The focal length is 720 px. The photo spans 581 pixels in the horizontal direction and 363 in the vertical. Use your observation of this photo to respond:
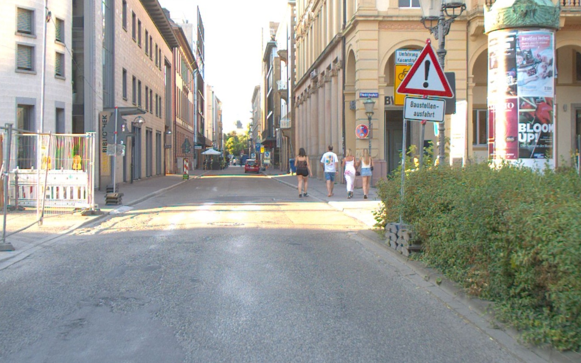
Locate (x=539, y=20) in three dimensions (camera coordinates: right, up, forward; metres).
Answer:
(5.01, 3.09, 14.63)

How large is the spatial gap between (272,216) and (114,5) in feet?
71.2

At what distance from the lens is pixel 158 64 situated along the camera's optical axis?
2239 inches

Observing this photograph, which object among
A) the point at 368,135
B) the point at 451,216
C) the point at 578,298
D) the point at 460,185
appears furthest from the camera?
the point at 368,135

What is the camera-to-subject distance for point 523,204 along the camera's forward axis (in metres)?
6.42

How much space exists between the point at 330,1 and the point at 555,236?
121ft

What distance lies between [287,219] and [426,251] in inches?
268

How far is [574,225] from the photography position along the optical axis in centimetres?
510

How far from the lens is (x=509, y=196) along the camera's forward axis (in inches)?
277

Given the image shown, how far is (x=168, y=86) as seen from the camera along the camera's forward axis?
66027 mm

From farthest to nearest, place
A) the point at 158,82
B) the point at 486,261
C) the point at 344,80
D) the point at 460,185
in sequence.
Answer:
the point at 158,82
the point at 344,80
the point at 460,185
the point at 486,261

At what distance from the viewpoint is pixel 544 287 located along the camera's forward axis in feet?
20.3

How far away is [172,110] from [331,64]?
104ft

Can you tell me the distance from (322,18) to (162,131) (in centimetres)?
1945

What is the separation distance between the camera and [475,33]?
31509mm

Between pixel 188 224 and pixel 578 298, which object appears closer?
pixel 578 298

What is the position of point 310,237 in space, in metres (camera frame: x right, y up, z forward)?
(0.35, -0.98, 13.19)

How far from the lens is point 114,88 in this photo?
116ft

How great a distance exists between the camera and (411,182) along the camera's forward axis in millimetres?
9936

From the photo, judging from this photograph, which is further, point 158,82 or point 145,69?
point 158,82

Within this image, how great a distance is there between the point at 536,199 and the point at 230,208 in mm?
13749

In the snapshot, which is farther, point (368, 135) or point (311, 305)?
point (368, 135)

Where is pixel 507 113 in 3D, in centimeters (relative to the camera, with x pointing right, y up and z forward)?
(453, 137, 1524)
